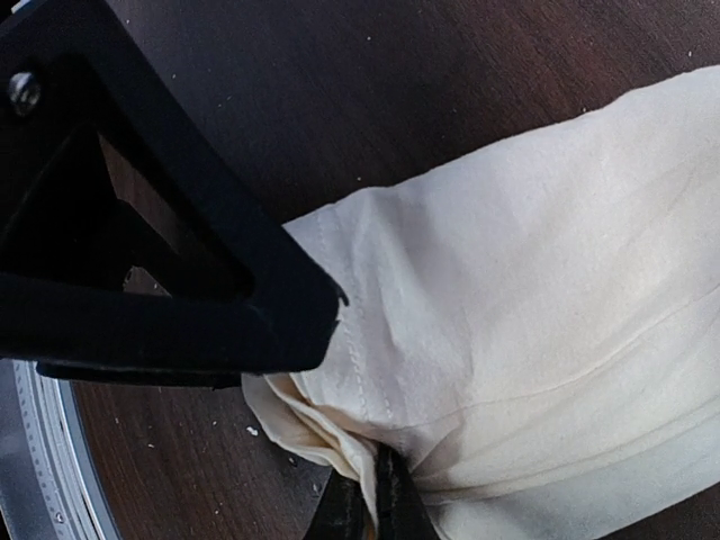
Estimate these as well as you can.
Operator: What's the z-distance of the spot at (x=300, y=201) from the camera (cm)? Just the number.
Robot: 12.1
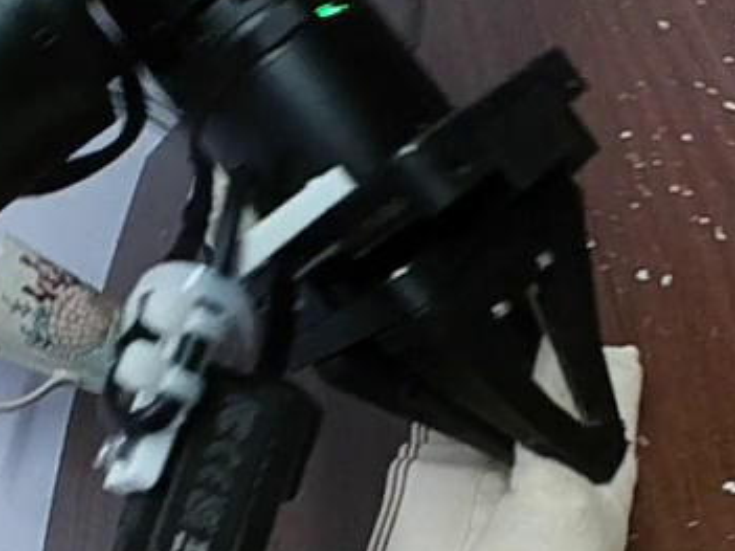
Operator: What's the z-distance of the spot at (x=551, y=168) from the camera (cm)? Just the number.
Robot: 15.5
